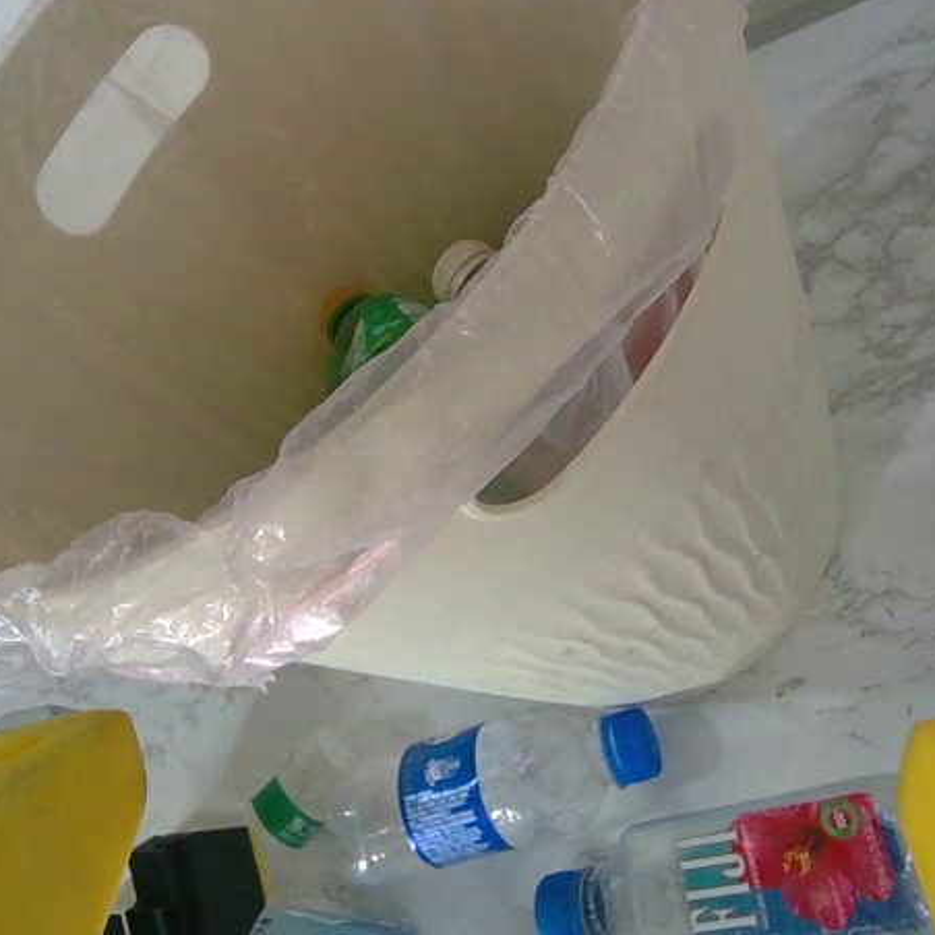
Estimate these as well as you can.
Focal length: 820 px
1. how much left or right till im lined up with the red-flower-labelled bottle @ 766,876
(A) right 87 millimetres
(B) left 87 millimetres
A
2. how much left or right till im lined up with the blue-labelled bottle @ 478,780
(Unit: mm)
Left 19 millimetres
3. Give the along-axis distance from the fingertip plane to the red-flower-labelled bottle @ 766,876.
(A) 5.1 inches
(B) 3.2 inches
A
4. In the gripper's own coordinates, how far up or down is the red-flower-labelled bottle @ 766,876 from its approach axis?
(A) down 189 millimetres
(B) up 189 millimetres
A
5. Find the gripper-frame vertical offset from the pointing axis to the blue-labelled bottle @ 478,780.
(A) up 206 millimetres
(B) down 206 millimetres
B
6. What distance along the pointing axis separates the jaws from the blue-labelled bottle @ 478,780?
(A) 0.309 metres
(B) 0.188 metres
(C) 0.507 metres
B
